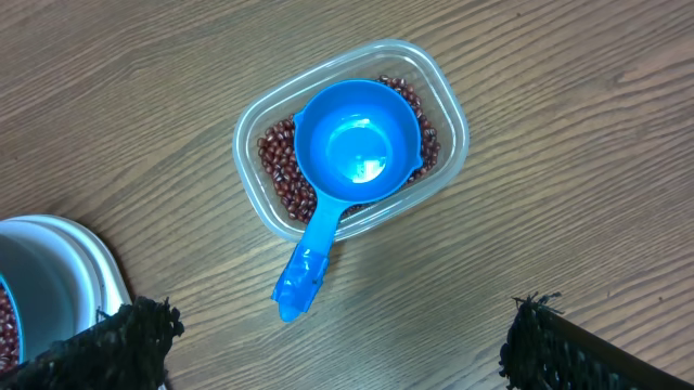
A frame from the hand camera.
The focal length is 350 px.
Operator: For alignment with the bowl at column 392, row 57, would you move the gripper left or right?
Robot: From what I can see, right.
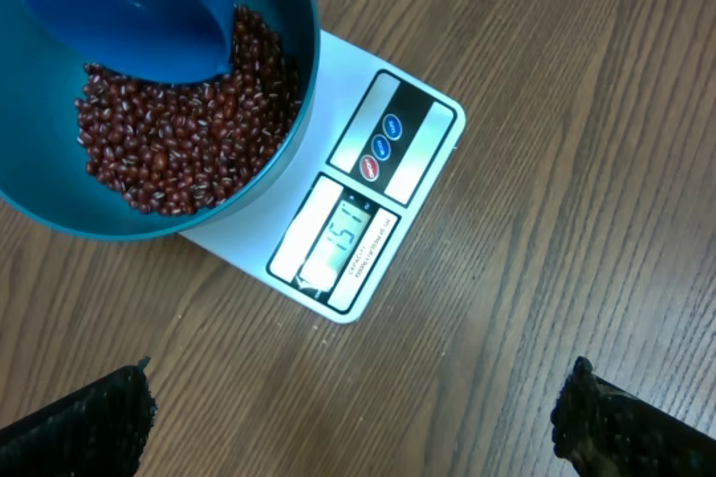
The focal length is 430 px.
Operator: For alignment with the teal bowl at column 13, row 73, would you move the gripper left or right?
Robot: From what I can see, left.
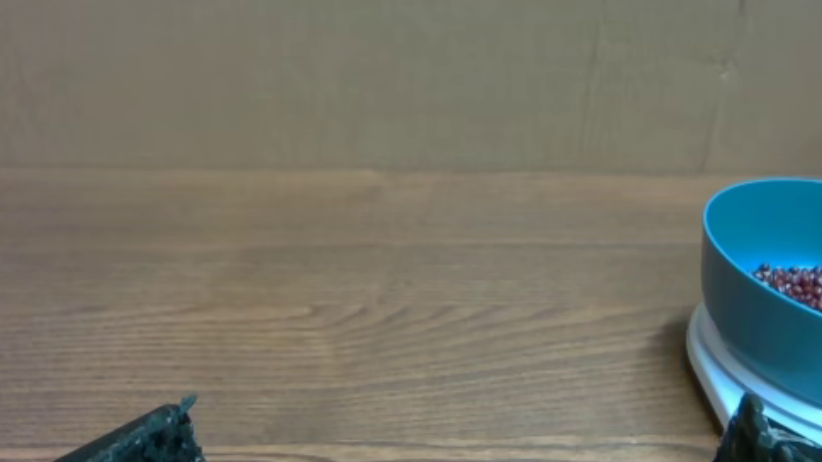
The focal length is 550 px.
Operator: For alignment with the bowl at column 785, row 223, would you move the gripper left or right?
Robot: From what I can see, right.
